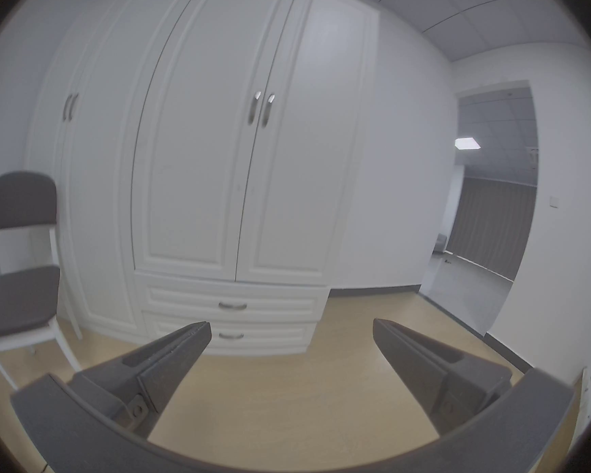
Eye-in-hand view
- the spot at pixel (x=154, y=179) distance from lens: 45.4 cm
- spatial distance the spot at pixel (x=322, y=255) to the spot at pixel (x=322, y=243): 5.2 cm
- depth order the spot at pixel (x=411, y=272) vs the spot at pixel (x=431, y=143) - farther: the spot at pixel (x=411, y=272)
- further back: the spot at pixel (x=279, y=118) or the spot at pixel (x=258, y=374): the spot at pixel (x=258, y=374)
